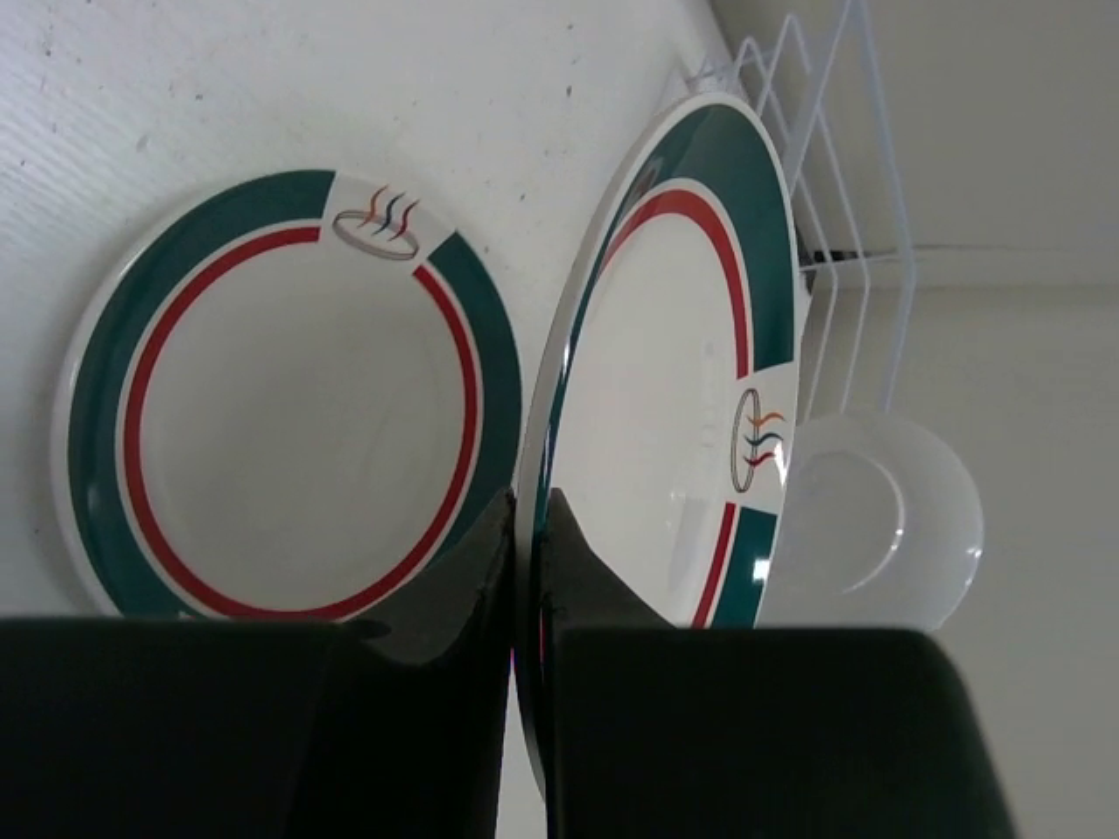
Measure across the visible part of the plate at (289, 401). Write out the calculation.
Physical size ≈ 19.2 cm
Edges: (58, 395), (520, 395)
Apparent size = 520 − 58 = 462 px
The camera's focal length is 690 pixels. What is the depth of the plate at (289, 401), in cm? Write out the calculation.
Distance from the camera = focal length × physical size ÷ apparent size = 690 × 19.2 ÷ 462 = 28.7 cm
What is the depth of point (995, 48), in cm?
48.9
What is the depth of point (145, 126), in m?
0.217
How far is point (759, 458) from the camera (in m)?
0.271
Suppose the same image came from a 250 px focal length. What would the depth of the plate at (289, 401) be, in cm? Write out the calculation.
Distance from the camera = focal length × physical size ÷ apparent size = 250 × 19.2 ÷ 462 = 10.4 cm
